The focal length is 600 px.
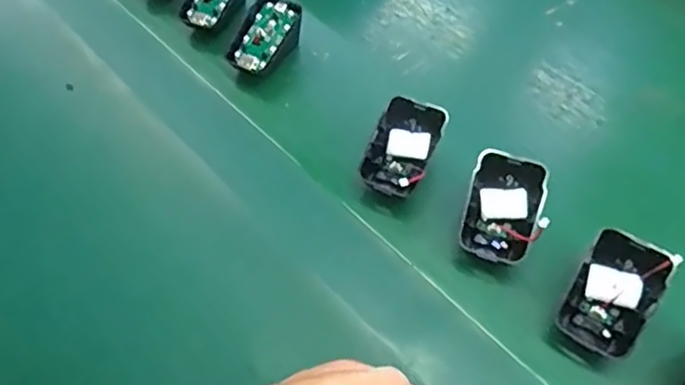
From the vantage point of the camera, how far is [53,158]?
18.38 inches

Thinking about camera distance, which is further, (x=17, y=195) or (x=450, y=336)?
(x=17, y=195)

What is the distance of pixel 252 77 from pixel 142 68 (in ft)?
0.331

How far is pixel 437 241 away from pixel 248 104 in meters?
0.192

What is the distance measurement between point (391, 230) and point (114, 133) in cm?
24.1

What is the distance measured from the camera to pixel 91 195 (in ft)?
1.536

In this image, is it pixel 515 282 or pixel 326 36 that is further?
pixel 326 36

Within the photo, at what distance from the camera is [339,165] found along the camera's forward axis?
1.502 feet

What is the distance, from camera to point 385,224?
0.423 m

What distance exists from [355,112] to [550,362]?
0.226 meters

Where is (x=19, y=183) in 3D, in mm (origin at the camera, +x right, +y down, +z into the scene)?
(-255, -7, 459)

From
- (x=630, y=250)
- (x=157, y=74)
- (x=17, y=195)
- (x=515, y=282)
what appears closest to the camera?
(x=630, y=250)

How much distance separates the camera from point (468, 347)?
0.372 m

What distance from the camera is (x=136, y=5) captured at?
0.569 m

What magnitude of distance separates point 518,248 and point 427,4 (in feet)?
0.888

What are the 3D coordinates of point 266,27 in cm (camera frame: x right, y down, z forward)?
(-6.4, -13.7, 49.5)

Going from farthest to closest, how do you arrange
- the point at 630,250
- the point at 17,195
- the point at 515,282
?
the point at 17,195 > the point at 515,282 > the point at 630,250

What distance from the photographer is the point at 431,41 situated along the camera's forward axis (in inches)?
20.82

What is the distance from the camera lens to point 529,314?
0.395 meters

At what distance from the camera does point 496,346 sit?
37.0 cm

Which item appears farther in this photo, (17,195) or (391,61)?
(391,61)

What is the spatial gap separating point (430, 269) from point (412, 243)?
0.021 metres

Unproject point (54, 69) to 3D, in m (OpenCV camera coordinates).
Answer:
(-0.239, -0.102, 0.480)
